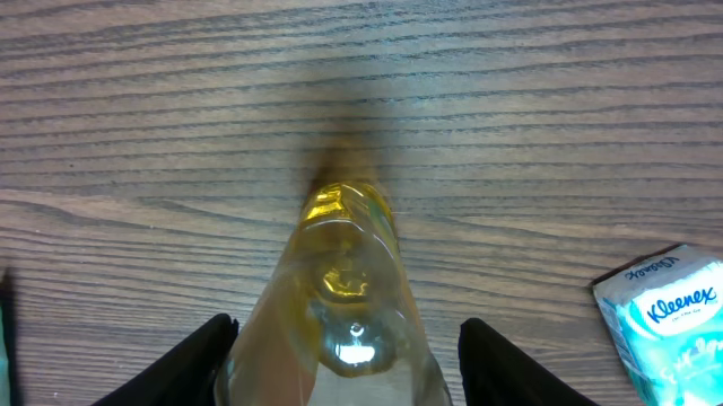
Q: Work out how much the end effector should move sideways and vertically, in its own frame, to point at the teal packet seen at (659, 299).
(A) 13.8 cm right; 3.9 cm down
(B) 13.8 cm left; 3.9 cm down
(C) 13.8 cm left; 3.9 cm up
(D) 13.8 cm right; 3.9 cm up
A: A
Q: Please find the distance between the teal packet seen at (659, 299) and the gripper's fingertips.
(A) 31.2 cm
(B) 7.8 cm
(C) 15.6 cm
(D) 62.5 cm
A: C
